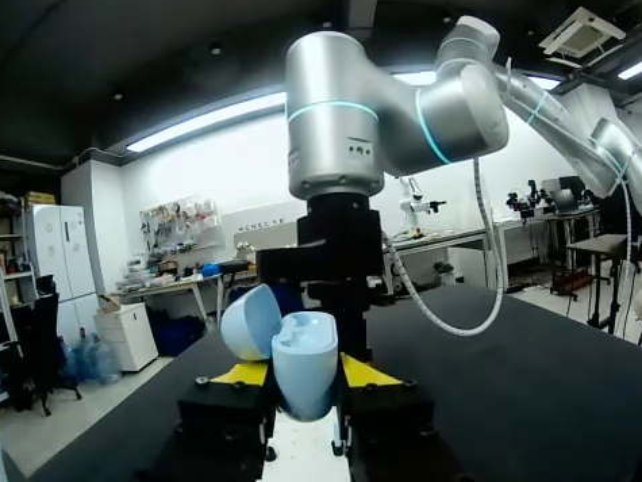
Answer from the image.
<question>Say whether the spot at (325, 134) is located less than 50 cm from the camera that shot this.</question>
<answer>yep</answer>
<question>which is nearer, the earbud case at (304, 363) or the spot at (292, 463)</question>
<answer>the earbud case at (304, 363)</answer>
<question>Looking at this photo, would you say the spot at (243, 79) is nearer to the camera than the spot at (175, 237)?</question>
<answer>yep</answer>
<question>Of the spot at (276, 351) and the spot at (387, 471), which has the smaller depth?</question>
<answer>the spot at (387, 471)</answer>
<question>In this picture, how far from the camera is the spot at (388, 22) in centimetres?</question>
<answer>261.8 cm</answer>
